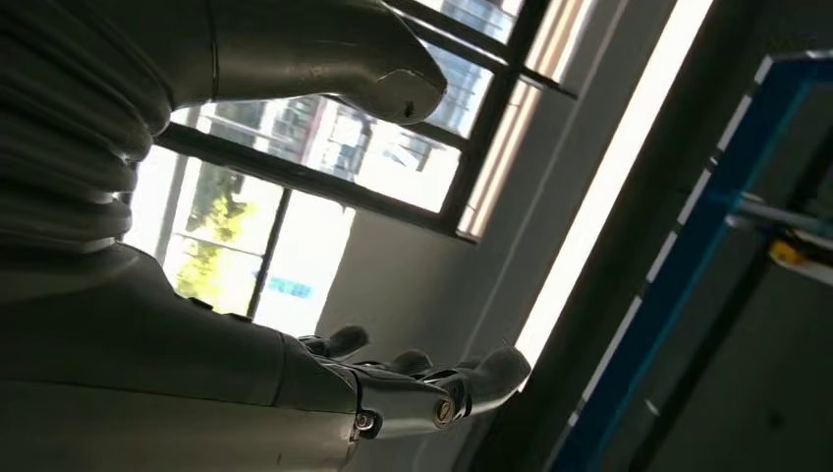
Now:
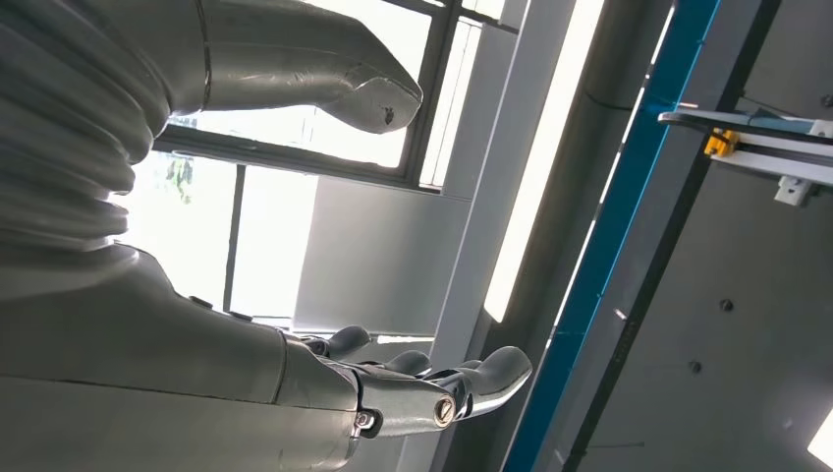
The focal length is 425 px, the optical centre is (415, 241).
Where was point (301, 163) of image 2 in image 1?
[343, 195]
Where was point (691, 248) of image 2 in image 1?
[740, 347]
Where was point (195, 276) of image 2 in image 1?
[223, 289]
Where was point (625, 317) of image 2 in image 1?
[657, 413]
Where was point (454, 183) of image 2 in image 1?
[492, 237]
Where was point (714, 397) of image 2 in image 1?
out of view
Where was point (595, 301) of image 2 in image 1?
[626, 389]
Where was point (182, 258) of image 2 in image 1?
[214, 269]
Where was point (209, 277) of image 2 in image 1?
[236, 293]
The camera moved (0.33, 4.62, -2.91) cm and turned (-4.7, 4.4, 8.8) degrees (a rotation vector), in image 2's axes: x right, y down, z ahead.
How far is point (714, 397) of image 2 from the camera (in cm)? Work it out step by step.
Match in image 1: out of view, so can't triangulate
Estimated depth ≈ 138.2 cm
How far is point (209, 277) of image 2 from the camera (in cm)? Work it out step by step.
Match in image 1: (236, 293)
Lens distortion: small
With the camera's turn undone = (236, 293) rotated by (4.7, -4.4, -8.8) degrees = (206, 289)
Disparity in y = 289 - 277 = 12 px
Pixels from centre = 289 - 241 = 48 px
Depth = (focal length · move down - pixels from centre · move ahead) / disparity = (425 · 4.62 - 48 · (-2.91)) / 12 = (1963.5 - (-139.68)) / 12 = 2103.18 / 12 = 175.3 cm
